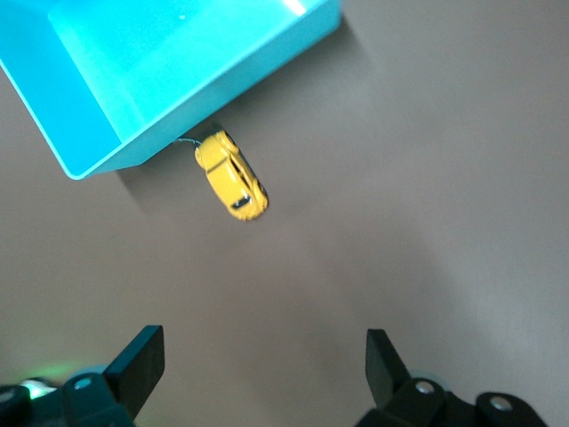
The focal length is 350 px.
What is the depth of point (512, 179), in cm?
36.4
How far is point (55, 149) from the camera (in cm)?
34.1
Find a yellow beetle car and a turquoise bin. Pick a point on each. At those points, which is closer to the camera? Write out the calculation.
Yellow beetle car: pixel (232, 178), depth: about 39.2 cm
Turquoise bin: pixel (113, 77), depth: about 43.5 cm
Comparison: 39.2 < 43.5
Answer: yellow beetle car
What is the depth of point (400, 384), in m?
0.111
